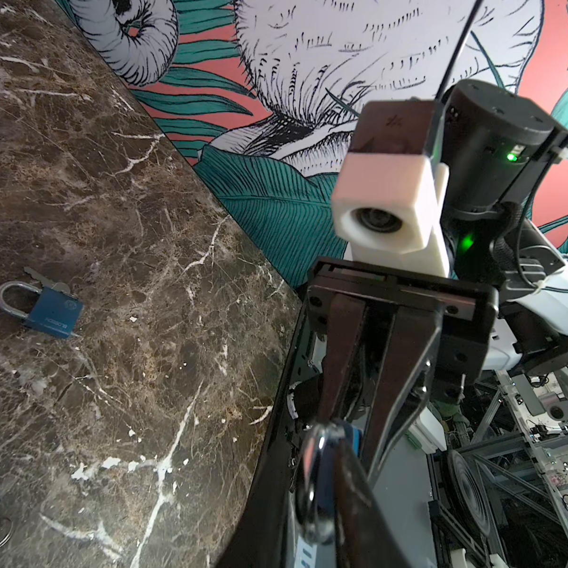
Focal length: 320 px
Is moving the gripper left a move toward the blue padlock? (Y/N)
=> Y.
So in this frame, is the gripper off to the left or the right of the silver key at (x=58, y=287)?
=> Right.
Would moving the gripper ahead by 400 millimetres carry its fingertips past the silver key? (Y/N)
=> Y.
